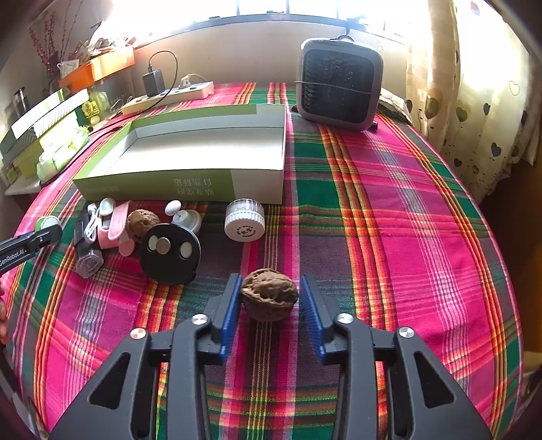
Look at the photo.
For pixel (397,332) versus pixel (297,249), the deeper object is pixel (297,249).
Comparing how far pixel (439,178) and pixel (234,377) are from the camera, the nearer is pixel (234,377).
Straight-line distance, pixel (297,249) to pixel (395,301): 0.079 meters.
